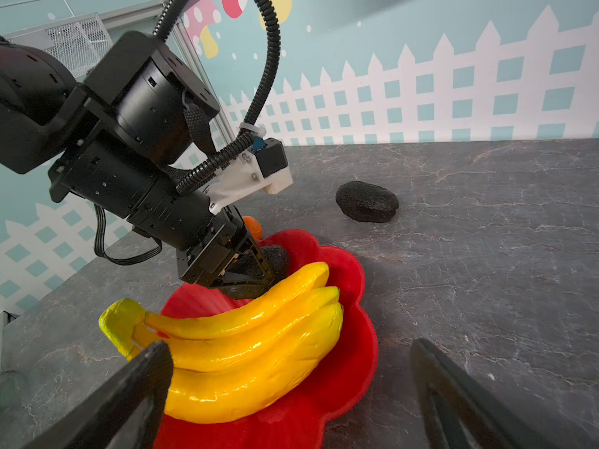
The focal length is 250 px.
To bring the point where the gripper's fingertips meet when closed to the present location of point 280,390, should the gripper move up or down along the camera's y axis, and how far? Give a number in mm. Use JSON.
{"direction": "down", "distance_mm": 75}

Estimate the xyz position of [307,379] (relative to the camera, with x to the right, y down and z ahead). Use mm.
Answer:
(7, 135, 240)

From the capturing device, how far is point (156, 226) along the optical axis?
0.217 m

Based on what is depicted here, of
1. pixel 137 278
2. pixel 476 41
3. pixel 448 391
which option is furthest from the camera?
pixel 137 278

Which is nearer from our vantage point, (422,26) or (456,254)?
(456,254)

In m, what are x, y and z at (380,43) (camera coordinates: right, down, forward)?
(0.152, -0.322, 0.469)

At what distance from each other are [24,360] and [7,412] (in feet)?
0.311

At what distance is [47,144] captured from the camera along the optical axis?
15.8 cm

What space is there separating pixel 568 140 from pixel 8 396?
34.73 inches

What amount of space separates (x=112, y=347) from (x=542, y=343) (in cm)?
50.2

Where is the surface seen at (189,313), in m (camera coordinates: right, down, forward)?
(-0.141, 0.106, 0.319)

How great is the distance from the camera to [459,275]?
27.9 cm

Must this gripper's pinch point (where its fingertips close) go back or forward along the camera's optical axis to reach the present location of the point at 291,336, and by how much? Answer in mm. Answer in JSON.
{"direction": "forward", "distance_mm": 115}

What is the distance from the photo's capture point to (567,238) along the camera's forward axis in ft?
0.887

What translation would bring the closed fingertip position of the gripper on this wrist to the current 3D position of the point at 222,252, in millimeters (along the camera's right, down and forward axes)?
(-67, -23, 136)

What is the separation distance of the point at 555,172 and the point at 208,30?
822mm

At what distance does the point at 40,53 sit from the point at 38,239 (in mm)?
620

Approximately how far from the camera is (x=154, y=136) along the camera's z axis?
0.180 m

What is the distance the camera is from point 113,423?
0.217ft

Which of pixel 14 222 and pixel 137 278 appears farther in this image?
pixel 14 222

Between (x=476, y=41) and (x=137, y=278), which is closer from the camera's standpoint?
(x=476, y=41)

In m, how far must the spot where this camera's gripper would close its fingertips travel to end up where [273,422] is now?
0.171

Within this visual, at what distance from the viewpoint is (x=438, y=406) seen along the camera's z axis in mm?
85

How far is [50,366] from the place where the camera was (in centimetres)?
37.8

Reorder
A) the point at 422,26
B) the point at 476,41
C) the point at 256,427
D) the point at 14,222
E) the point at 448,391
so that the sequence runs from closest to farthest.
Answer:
the point at 448,391, the point at 256,427, the point at 476,41, the point at 422,26, the point at 14,222

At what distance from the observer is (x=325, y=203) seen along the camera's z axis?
18.01 inches

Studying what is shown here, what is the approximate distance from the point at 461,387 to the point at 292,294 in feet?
0.565
